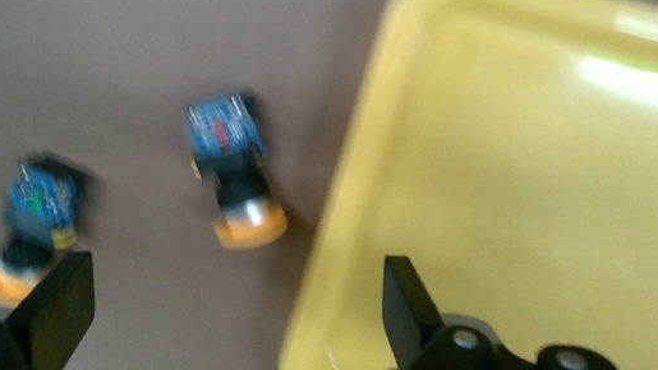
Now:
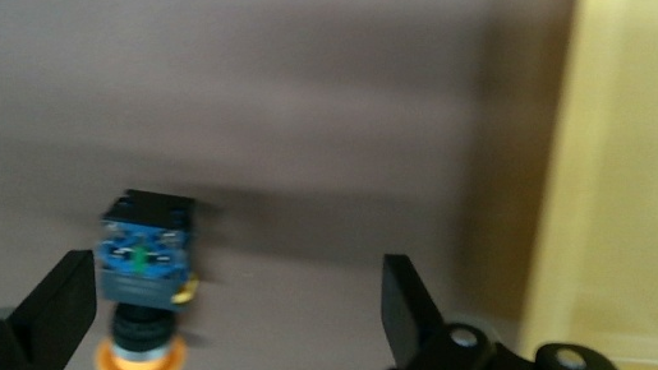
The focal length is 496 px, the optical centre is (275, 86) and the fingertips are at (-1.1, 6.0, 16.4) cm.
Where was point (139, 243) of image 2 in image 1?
[38, 189]
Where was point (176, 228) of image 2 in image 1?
[68, 184]
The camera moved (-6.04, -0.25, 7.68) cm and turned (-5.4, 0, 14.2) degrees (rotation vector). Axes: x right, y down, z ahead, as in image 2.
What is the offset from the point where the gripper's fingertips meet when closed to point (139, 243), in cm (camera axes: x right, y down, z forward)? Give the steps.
In image 1: (38, 189)
Lens distortion: small
Without the rotation = (38, 189) rotated by (5.4, 0, -14.2) degrees = (69, 195)
Parallax in x = 69 - 139 = -70 px
Pixels from centre = 69 - 275 = -206 px
Depth = (focal length * move right - pixels from centre * move ahead) / parallax = (496 * (-6.04) - (-206) * 7.68) / (-70) = (-2995.84 - (-1582.08)) / (-70) = -1413.76 / (-70) = 20.2 cm
Right of the camera = (x - centre x) * depth / focal length = (139 - 275) * 20.2 / 496 = -5.5 cm
Down from the camera = (y - centre y) * depth / focal length = (243 - 86) * 20.2 / 496 = 6.4 cm
From the fingertips = (right, down, depth) - fingertips = (-5.5, 6.4, 20.2) - (-1.1, 6.0, 16.4) = (-4.4, 0.4, 3.8) cm
Is that point where the fingertips would close? no
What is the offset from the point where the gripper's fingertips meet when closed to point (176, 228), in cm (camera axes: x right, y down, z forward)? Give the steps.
In image 1: (68, 184)
Lens distortion: small
Without the rotation = (68, 184) rotated by (5.4, 0, -14.2) degrees = (96, 183)
Parallax in x = 96 - 176 = -80 px
Pixels from centre = 96 - 275 = -179 px
Depth = (focal length * move right - pixels from centre * move ahead) / parallax = (496 * (-6.04) - (-179) * 7.68) / (-80) = (-2995.84 - (-1374.72)) / (-80) = -1621.12 / (-80) = 20.3 cm
Right of the camera = (x - centre x) * depth / focal length = (176 - 275) * 20.3 / 496 = -4.1 cm
Down from the camera = (y - centre y) * depth / focal length = (228 - 86) * 20.3 / 496 = 5.8 cm
From the fingertips = (right, down, depth) - fingertips = (-4.1, 5.8, 20.3) - (-1.1, 6.0, 16.4) = (-3.0, -0.2, 3.9) cm
Is that point where the fingertips would close? no
